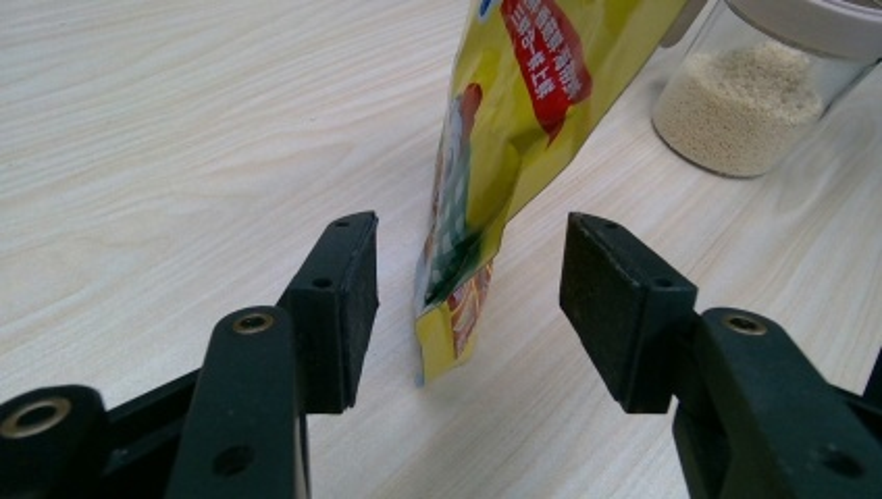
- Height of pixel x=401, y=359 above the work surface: 0 mm
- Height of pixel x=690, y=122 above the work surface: 22 mm
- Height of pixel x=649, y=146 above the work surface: 0 mm
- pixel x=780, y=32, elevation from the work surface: 78 mm
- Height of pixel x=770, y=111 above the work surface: 44 mm
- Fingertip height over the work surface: 66 mm
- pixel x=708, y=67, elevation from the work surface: 48 mm
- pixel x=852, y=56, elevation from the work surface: 77 mm
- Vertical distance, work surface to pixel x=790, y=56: 70 mm
